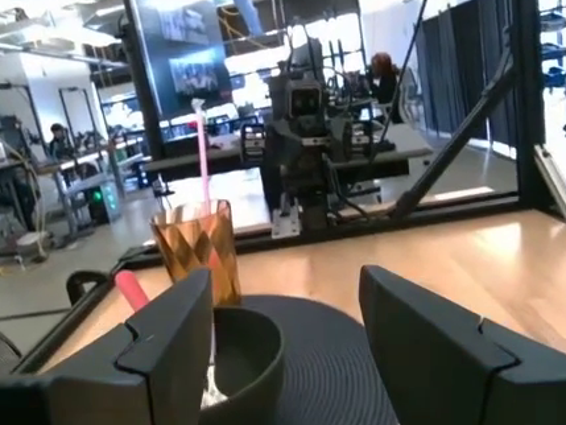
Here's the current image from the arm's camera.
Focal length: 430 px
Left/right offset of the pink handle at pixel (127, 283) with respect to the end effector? 12.1 cm to the left.
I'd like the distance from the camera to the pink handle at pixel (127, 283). 40.4 cm.
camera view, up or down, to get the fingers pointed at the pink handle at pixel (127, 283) Down.
